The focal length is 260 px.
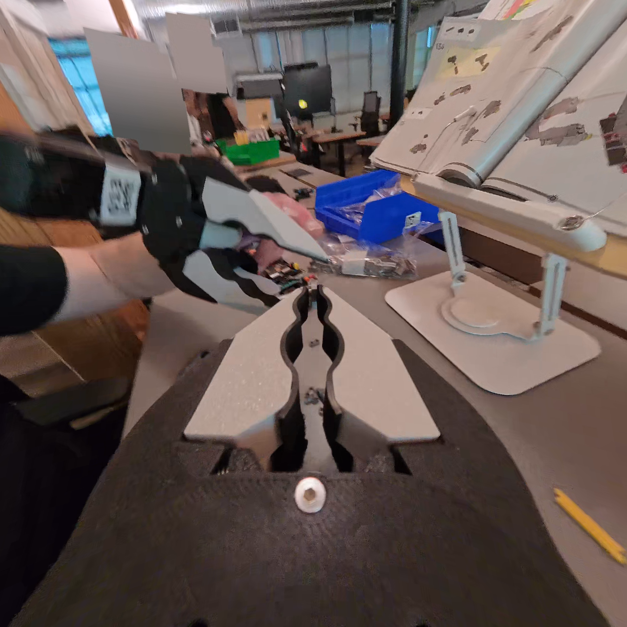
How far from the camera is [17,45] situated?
3288 millimetres

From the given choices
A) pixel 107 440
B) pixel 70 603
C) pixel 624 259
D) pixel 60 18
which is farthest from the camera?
pixel 60 18

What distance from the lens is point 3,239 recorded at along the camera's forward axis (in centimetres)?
49.1

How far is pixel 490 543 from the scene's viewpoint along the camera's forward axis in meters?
0.044

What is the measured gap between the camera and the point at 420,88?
40.1 centimetres

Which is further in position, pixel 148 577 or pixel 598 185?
pixel 598 185

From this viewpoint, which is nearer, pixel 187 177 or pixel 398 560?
pixel 398 560

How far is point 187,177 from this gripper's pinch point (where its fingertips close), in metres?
0.126

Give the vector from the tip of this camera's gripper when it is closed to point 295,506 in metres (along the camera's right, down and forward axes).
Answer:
(-0.004, 0.050, -0.105)

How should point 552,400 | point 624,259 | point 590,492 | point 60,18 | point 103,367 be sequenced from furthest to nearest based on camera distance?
point 60,18
point 103,367
point 552,400
point 590,492
point 624,259

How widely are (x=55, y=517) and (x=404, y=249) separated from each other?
59.7cm

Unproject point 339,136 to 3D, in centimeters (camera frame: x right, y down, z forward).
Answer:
(39.1, -263.1, 391.4)

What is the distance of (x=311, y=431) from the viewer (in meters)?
0.273

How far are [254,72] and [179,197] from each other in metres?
1.870

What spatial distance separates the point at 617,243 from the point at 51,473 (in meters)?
0.550

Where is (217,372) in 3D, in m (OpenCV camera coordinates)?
(-0.029, 0.018, 0.080)

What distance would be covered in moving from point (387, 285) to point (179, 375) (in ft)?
1.178

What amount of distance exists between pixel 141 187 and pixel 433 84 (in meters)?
0.429

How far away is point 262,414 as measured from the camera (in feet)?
0.224

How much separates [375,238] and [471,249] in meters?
0.190

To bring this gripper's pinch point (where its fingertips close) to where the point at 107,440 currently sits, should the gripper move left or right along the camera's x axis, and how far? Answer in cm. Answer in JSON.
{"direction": "left", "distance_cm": 31.3}

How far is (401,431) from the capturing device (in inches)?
2.55

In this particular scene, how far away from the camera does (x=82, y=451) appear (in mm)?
335

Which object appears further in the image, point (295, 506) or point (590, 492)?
point (590, 492)

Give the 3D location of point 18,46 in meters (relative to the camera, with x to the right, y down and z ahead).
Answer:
(-3.695, -3.347, 3.298)

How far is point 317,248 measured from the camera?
0.156m

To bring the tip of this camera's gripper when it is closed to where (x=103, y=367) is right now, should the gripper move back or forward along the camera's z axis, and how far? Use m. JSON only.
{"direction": "forward", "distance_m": 0.544}
